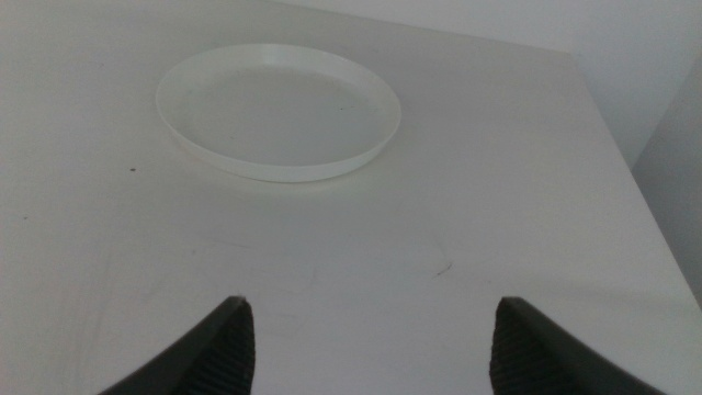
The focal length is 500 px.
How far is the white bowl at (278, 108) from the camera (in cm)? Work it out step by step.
Actual span ≈ 18.4 cm
Edges: (158, 113), (400, 113)
Apparent span = 400 - 158 = 242 px
Distance = focal length × actual span / apparent span = 500 × 18.4 / 242 = 38.0 cm
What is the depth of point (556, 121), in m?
0.459
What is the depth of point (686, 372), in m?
0.271
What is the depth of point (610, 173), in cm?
40.6
